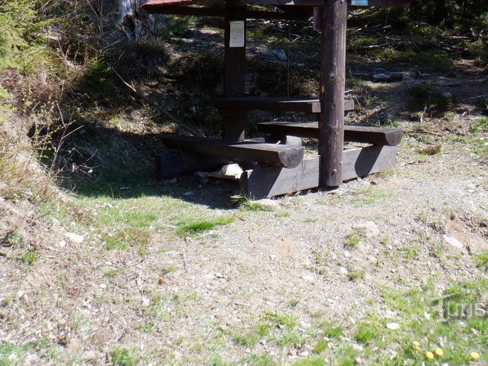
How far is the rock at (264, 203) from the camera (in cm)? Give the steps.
Opposite edges: (251, 202), (278, 205)
True span ≈ 30.2 cm
Span in pixels = √((278 - 251)² + (205 - 202)²) = 27 px
Focal length ≈ 600 px
Distance = focal length · true span / span in pixels = 600 · 30.2 / 27 = 671.1 cm
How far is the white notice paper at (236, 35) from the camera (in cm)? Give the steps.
Opposite edges: (237, 20), (236, 47)
True span ≈ 36.2 cm
Span in pixels = √((237 - 236)² + (47 - 20)²) = 27 px
Distance = focal length · true span / span in pixels = 600 · 36.2 / 27 = 804.4 cm
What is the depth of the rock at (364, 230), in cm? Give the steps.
Opposite edges: (353, 230), (377, 226)
True span ≈ 23.7 cm
Span in pixels = √((377 - 353)² + (230 - 226)²) = 24 px
Distance = focal length · true span / span in pixels = 600 · 23.7 / 24 = 592.5 cm
